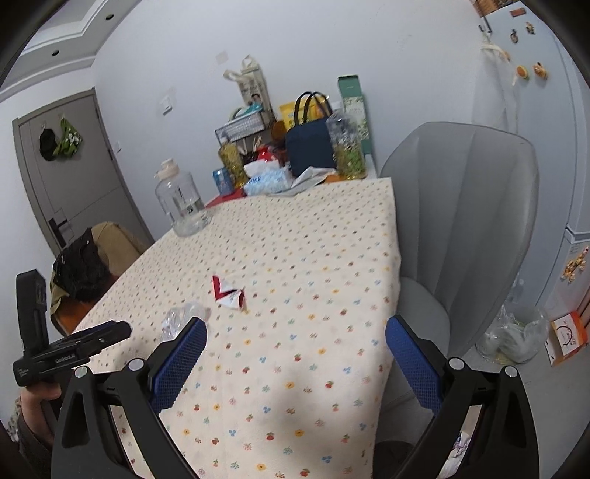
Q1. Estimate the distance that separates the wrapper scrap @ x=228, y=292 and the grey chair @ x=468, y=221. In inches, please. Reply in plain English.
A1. I'd say 19.9 in.

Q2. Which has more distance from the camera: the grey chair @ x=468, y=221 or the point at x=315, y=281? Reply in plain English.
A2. Farther: the grey chair @ x=468, y=221

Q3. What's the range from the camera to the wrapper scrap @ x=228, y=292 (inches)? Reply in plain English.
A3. It's roughly 12.7 in from the lens.

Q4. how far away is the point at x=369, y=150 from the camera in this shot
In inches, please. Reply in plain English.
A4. Estimated at 34.3 in.

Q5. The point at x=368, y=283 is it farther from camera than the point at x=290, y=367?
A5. Yes.

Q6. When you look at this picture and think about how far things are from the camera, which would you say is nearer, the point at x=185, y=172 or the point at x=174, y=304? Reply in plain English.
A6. I'd say the point at x=174, y=304.

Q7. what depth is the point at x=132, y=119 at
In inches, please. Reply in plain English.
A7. Close to 44.1 in.

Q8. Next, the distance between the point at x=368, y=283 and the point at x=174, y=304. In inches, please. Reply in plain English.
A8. Just about 12.4 in.

